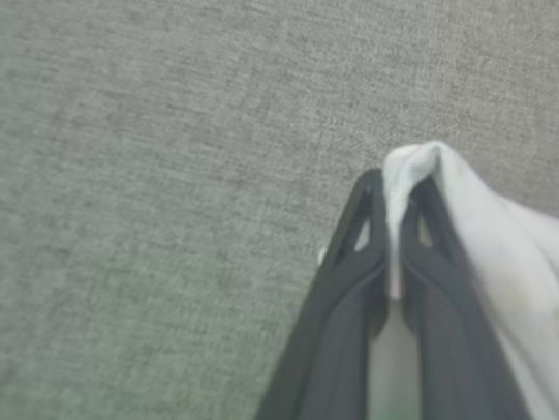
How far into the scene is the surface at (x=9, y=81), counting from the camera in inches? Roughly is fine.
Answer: 5
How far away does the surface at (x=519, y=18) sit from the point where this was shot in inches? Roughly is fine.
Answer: 5
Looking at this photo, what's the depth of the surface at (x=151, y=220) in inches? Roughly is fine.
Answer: 5
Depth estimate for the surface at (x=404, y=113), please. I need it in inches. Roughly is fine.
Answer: 5
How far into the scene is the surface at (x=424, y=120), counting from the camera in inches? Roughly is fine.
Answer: 5
